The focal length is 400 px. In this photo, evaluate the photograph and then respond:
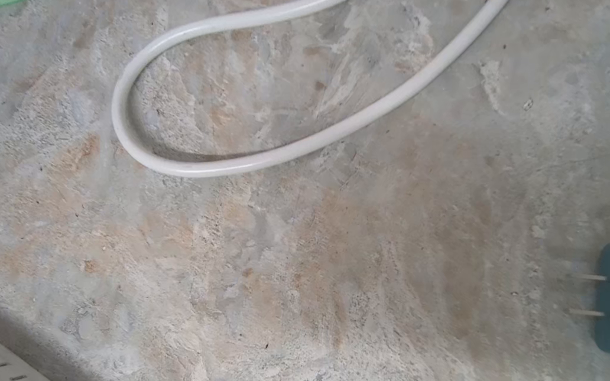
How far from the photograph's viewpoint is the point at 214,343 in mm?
195

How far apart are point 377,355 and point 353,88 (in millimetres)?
120

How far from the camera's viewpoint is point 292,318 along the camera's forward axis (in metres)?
0.187

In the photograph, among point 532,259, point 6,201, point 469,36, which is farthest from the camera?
point 6,201

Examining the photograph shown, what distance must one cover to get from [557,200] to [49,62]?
0.925ft

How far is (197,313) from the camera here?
0.657 feet

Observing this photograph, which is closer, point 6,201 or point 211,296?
point 211,296

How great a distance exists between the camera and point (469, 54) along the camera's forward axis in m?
0.192

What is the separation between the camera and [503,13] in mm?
192

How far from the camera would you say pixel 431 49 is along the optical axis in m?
0.197

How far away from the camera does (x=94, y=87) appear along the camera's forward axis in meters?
0.243

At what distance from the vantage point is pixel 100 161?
0.233 metres

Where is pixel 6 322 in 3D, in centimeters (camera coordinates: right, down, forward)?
(-17.3, 7.3, 22.9)

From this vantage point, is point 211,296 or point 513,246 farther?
point 211,296

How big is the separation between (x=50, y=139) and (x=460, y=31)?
0.228m

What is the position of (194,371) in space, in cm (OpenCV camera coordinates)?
(-5.6, 8.7, 19.5)

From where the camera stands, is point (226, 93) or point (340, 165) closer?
point (340, 165)

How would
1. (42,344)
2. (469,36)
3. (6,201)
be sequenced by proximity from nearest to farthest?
1. (469,36)
2. (42,344)
3. (6,201)

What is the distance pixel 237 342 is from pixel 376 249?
0.081 metres

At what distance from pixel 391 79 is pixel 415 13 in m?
0.031

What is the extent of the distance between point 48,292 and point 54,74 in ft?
0.390

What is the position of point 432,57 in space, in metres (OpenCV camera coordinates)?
(0.060, -0.056, 0.196)

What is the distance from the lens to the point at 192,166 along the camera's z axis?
20.5cm
